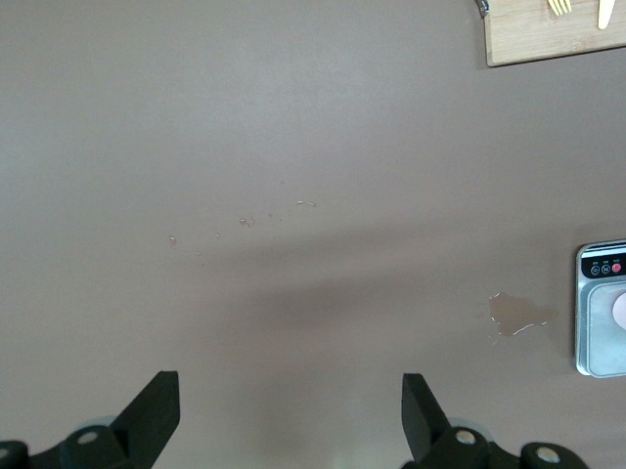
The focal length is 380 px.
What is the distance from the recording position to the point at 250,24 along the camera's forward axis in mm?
475

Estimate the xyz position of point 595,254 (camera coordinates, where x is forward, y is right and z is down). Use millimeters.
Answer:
(517, 384, 22)

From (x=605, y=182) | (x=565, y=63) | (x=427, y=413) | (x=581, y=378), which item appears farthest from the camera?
(x=581, y=378)

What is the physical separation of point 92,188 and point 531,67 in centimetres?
60.7

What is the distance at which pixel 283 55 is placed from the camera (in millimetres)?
482

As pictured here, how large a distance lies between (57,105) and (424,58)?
1.589 feet

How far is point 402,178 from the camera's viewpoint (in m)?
0.516

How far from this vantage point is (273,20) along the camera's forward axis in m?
0.473

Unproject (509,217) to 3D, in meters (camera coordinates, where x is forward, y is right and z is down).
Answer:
(0.527, 0.270, -0.030)

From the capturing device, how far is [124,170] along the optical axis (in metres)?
0.513

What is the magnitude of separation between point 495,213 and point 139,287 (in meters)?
0.519

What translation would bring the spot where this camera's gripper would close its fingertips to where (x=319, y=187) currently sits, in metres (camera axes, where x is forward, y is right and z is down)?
(0.354, 0.015, -0.133)

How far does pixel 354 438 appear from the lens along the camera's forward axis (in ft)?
1.976

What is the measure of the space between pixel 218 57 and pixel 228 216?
0.207 m

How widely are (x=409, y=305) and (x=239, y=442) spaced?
0.350m

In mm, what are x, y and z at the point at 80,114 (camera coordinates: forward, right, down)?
(498, -312, -164)

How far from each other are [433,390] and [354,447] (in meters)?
0.159

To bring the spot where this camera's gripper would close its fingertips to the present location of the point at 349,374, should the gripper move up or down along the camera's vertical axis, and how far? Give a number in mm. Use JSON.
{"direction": "down", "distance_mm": 146}

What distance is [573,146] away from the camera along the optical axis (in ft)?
1.662

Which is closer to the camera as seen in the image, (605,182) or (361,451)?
(605,182)

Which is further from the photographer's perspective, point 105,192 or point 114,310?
point 114,310

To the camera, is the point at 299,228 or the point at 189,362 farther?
the point at 189,362

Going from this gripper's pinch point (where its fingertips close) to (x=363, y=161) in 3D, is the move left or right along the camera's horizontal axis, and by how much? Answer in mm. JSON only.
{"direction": "right", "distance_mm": 74}

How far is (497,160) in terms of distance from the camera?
511 millimetres

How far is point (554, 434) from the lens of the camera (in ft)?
1.970

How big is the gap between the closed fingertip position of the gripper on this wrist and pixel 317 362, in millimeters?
429

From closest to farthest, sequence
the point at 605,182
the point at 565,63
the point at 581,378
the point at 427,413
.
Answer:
the point at 427,413 < the point at 565,63 < the point at 605,182 < the point at 581,378
